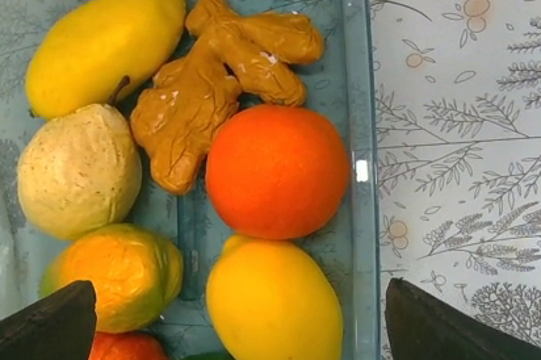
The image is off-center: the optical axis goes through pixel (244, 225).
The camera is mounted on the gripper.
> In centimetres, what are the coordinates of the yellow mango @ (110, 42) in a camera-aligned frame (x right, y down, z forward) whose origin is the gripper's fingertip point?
-7.7, -12.6, 15.3
